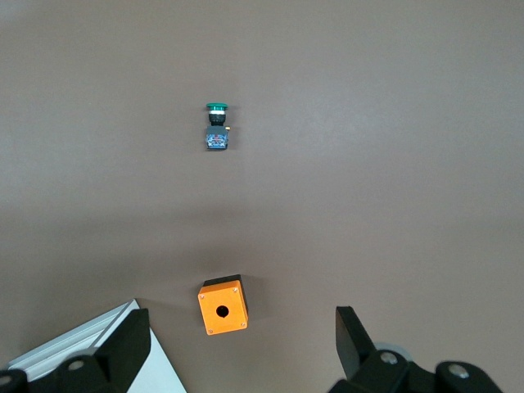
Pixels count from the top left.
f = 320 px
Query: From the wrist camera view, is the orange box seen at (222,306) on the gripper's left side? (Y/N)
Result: Y
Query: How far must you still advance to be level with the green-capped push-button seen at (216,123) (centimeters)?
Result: 41.1cm
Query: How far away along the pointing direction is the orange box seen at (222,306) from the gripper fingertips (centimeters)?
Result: 38.2cm
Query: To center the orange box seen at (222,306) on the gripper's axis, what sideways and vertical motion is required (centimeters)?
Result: 6.0cm to the left, 17.9cm down
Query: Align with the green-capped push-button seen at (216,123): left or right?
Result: left
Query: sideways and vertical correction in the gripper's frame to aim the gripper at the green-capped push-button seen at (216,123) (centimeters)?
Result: 6.8cm to the left, 14.4cm up
